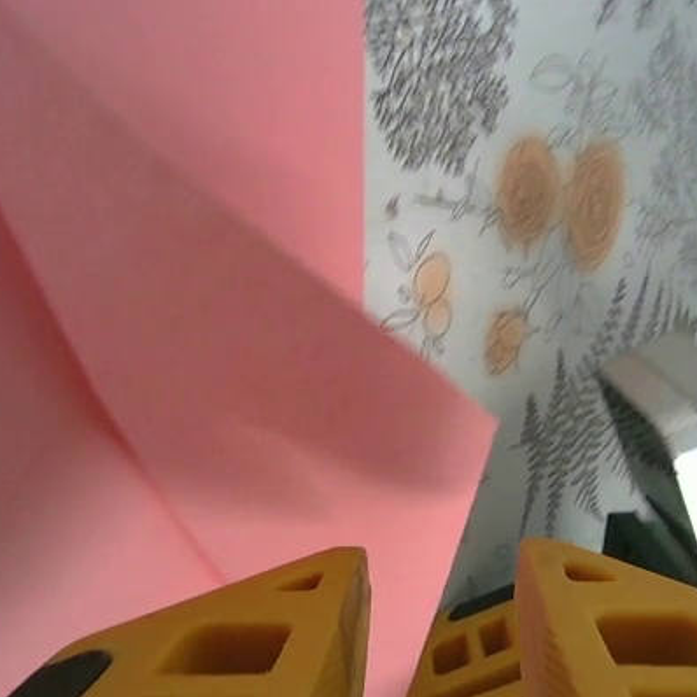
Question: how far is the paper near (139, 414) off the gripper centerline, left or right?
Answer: Left 0.046 m

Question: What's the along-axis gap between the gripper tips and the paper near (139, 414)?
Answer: Approx. 0.018 m

